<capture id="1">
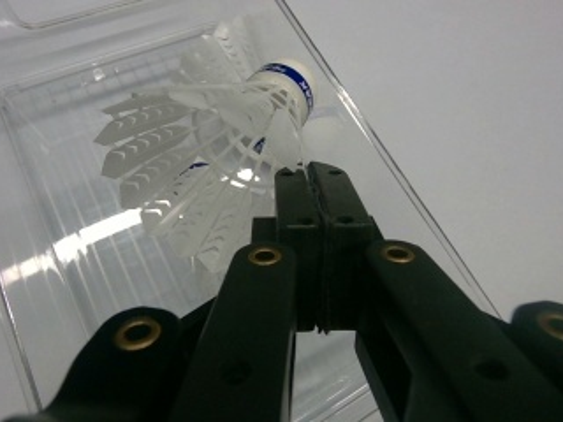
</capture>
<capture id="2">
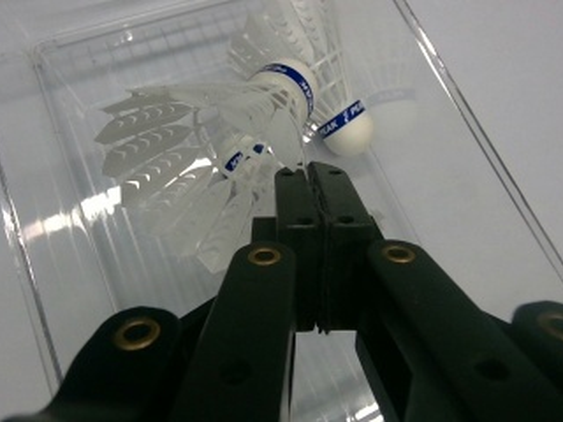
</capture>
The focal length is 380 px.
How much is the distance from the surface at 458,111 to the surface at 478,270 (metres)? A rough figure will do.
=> 0.09 m.
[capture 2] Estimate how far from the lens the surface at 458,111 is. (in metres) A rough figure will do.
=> 0.23 m.
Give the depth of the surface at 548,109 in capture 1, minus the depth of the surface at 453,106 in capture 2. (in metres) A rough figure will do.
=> 0.06 m.
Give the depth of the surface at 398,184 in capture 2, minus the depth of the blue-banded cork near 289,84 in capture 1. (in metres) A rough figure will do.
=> 0.07 m.
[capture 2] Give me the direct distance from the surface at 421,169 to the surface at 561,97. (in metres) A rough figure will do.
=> 0.11 m.
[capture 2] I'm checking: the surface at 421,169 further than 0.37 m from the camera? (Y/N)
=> N.
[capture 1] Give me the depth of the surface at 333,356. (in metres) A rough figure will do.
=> 0.20 m.
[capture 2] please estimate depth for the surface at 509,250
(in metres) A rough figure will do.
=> 0.21 m.
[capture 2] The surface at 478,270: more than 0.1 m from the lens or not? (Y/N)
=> Y.
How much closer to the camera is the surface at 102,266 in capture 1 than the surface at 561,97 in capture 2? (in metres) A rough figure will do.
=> 0.04 m.
